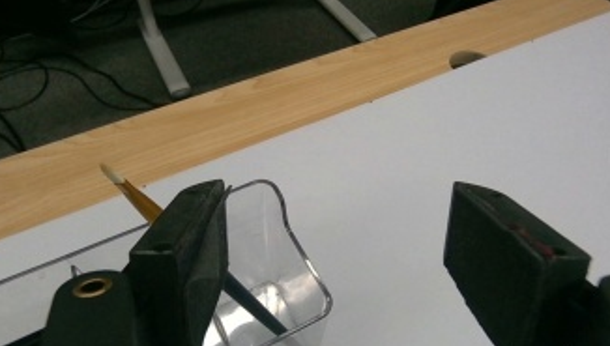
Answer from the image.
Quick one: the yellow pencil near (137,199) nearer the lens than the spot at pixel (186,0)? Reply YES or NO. YES
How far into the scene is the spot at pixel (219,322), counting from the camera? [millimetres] Estimated at 233 millimetres.
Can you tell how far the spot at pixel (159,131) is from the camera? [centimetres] 36.1 centimetres from the camera.
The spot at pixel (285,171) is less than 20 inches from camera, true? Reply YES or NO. YES
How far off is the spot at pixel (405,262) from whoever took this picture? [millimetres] Estimated at 266 millimetres.
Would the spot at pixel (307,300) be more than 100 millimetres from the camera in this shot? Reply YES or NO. YES
